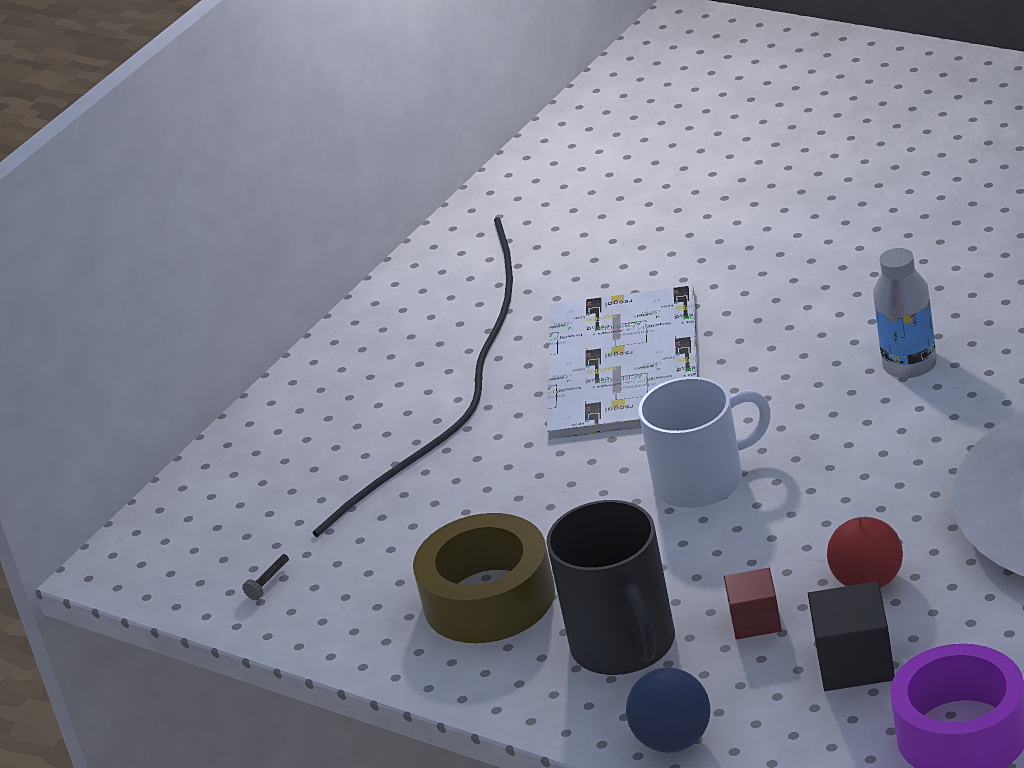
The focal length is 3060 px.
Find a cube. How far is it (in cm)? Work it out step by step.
Location: (851, 636)
Endpoints: (844, 587), (859, 685)
Size in pixels = √((859 - 844)² + (685 - 587)²) = 99 px
Real size ≈ 7.9 cm
Distance = focal length · real size / size in pixels = 3060 · 7.9 / 99 = 244.2 cm
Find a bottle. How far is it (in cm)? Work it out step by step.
Location: (903, 316)
Endpoints: (895, 248), (911, 377)
Size in pixels = √((911 - 895)² + (377 - 248)²) = 130 px
Real size ≈ 12.2 cm
Distance = focal length · real size / size in pixels = 3060 · 12.2 / 130 = 287.2 cm
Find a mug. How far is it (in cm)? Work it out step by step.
Location: (696, 439)
Endpoints: (697, 377), (721, 499)
Size in pixels = √((721 - 697)² + (499 - 377)²) = 124 px
Real size ≈ 10.9 cm
Distance = focal length · real size / size in pixels = 3060 · 10.9 / 124 = 269.0 cm
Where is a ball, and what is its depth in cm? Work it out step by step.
Location: (668, 710)
Endpoints: (638, 680), (697, 739)
Size in pixels = √((697 - 638)² + (739 - 680)²) = 83 px
Real size ≈ 6.5 cm
Distance = focal length · real size / size in pixels = 3060 · 6.5 / 83 = 239.6 cm
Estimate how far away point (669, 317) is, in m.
2.883
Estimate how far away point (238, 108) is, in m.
2.830
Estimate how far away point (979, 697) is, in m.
2.399
